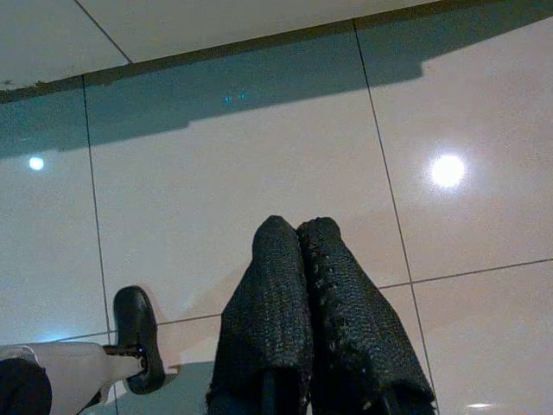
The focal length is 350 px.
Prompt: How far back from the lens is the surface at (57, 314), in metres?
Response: 0.656 m

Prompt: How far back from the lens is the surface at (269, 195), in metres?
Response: 0.660 m

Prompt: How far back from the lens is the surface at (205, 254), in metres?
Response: 0.652 m

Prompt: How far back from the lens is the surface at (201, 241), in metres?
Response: 0.656 m

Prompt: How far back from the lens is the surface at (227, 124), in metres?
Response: 0.680 m

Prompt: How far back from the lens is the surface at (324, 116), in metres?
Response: 0.672 m

